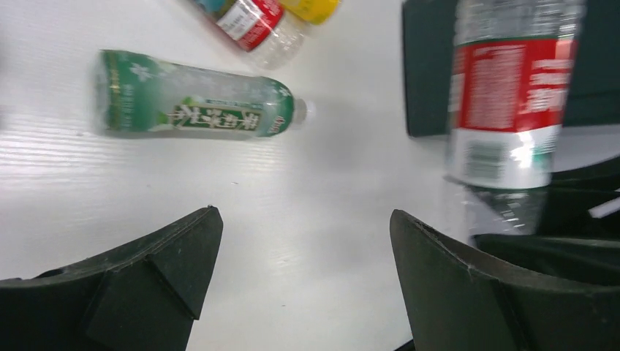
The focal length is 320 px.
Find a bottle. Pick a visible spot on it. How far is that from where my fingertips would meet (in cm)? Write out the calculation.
Where the fingertips would meet: at (304, 214), depth: about 14.9 cm
Bottle: at (160, 95), depth: about 25.0 cm
Forward = object depth - fingertip depth = 25.0 - 14.9 = 10.1 cm
Right of the fingertips: about -11.7 cm
Down from the fingertips: about -8.3 cm
Straight-line distance = sqrt(forward^2 + right^2 + down^2) = sqrt(10.1^2 + (-11.7)^2 + (-8.3)^2) = 17.5 cm
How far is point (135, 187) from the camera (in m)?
0.294
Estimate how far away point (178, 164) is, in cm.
32.0
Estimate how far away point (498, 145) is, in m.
0.197
